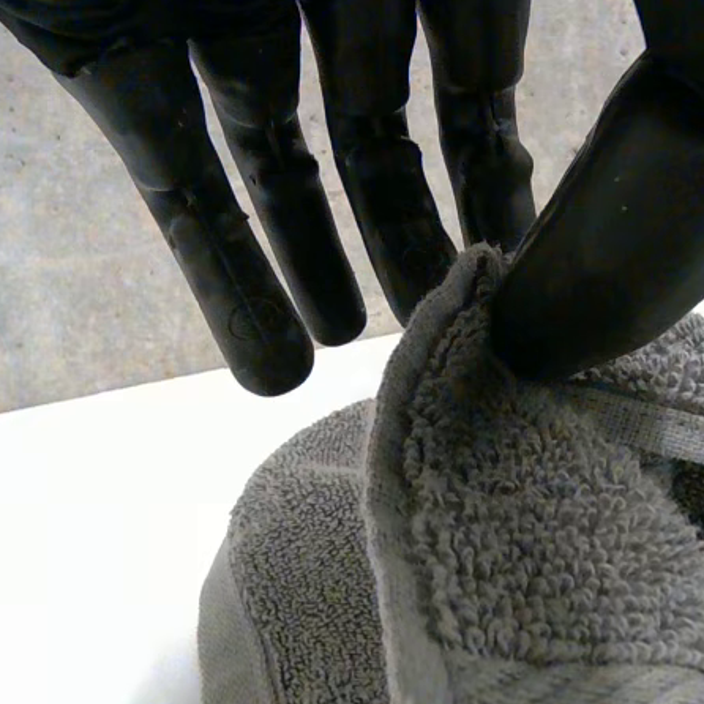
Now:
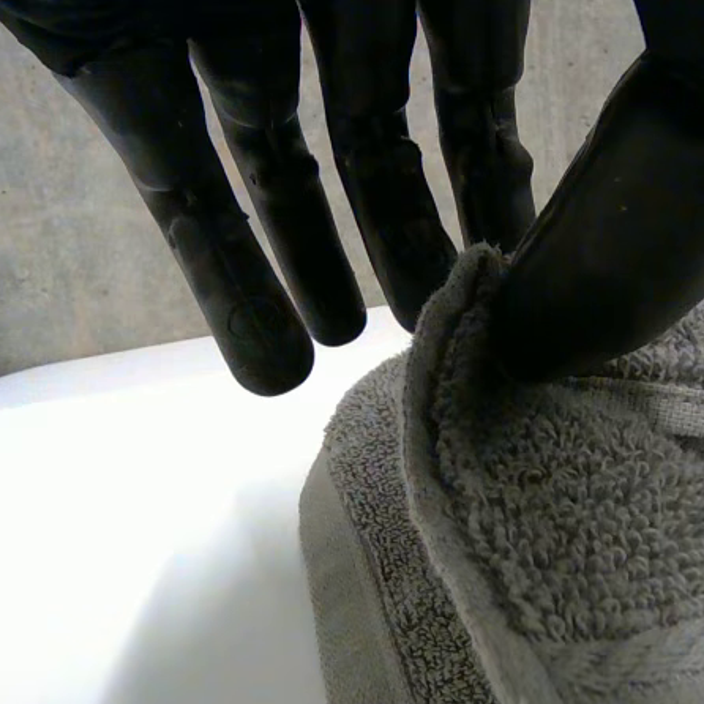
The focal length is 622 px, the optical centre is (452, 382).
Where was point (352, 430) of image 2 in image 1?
[257, 514]
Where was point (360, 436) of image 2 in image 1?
[265, 521]
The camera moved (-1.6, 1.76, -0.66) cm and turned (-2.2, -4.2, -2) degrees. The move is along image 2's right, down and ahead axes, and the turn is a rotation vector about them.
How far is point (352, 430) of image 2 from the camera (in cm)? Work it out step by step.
Same point in image 1: (257, 514)
Lens distortion: small
With the camera's turn undone = (257, 514) rotated by (2.2, 4.2, 2) degrees = (303, 481)
Disparity in y = 481 − 430 = 51 px
Pixels from centre = 481 − 382 = 99 px
Depth = (focal length × move down − pixels from centre × move ahead) / disparity = (622 × 1.76 − 99 × (-0.66)) / 51 = (1094.72 − (-65.34)) / 51 = 1160.06 / 51 = 22.7 cm
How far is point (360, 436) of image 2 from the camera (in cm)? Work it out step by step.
Same point in image 1: (265, 521)
Lens distortion: small
With the camera's turn undone = (265, 521) rotated by (2.2, 4.2, 2) degrees = (311, 488)
Disparity in y = 488 − 436 = 52 px
Pixels from centre = 488 − 382 = 106 px
Depth = (focal length × move down − pixels from centre × move ahead) / disparity = (622 × 1.76 − 106 × (-0.66)) / 52 = (1094.72 − (-69.96)) / 52 = 1164.68 / 52 = 22.4 cm
